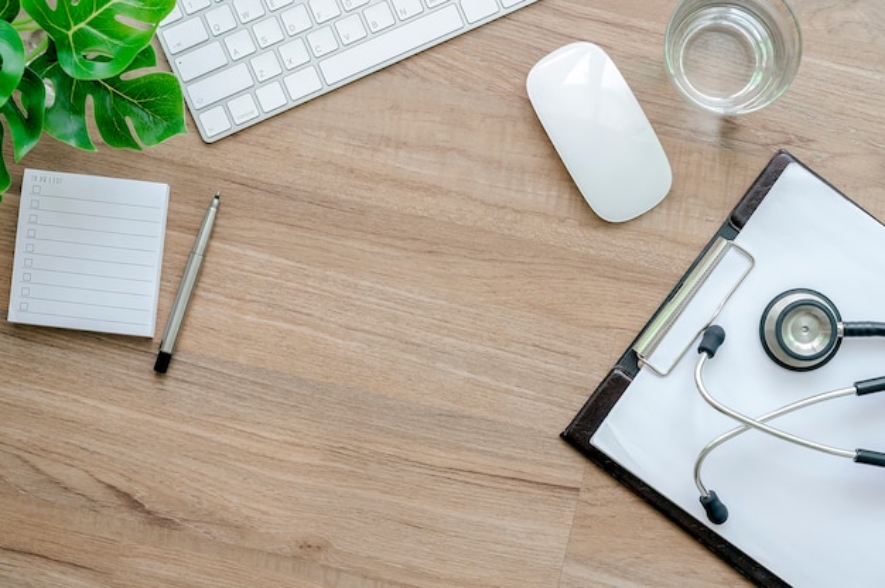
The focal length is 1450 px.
### Tell me how wide the stethoscope chest piece is. In cm, please.
4.9

### Would you mind estimating how wide the white notepad is? In cm, please.
9.1

### How wide must the gripper open to fit around the silver pen? In cm, please.
0.9

